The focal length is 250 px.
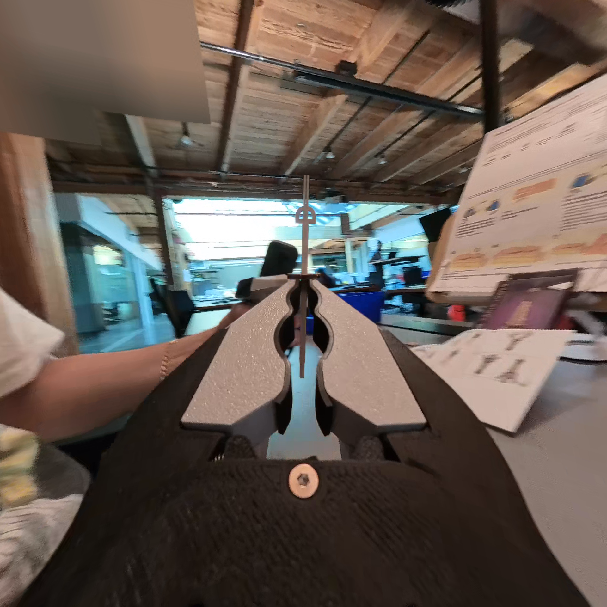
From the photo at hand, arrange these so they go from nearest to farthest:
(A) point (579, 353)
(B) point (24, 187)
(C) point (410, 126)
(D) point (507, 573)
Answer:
(D) point (507, 573), (A) point (579, 353), (B) point (24, 187), (C) point (410, 126)

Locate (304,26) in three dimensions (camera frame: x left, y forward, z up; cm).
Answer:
(-1.1, 255.0, 277.1)

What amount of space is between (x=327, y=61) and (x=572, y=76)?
3615 mm

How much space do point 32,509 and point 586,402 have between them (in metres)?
0.50

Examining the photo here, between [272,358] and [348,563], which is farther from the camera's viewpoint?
[272,358]

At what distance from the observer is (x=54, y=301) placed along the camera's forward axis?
727mm

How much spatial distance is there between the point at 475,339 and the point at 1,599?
0.48 meters

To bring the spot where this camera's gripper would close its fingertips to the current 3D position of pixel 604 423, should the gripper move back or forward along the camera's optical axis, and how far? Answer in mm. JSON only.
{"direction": "forward", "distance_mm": 78}

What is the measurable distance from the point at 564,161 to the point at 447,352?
0.40 meters

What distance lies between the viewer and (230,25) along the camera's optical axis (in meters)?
2.48

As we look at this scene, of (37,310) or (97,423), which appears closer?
(97,423)

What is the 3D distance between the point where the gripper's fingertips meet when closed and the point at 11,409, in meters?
0.39

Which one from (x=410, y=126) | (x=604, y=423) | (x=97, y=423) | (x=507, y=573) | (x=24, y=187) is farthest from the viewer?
(x=410, y=126)

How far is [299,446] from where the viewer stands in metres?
0.24

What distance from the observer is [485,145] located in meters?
0.62

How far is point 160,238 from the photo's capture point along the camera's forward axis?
193.74 inches

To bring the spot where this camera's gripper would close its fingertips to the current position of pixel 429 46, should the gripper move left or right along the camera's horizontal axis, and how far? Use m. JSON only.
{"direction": "right", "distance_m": 1.441}

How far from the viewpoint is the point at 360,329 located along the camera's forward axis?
0.310 feet

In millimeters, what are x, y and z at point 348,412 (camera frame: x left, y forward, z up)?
(-12, 67, -29)

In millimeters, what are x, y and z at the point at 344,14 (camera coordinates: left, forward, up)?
(-396, 2480, 2812)

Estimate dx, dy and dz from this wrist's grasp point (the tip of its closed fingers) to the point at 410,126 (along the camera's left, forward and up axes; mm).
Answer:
(-1854, 4259, 3055)

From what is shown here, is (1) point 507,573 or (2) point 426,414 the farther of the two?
(2) point 426,414

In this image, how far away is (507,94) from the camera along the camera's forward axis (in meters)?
3.64

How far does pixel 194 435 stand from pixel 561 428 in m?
0.32

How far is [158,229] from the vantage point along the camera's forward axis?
4.89 m

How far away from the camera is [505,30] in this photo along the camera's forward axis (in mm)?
1879

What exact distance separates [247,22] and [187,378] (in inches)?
135.16
